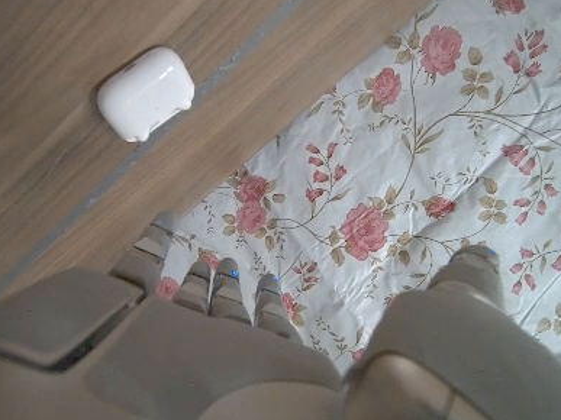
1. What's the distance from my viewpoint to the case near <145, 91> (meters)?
around 0.202 meters
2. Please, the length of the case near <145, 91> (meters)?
around 0.060 meters
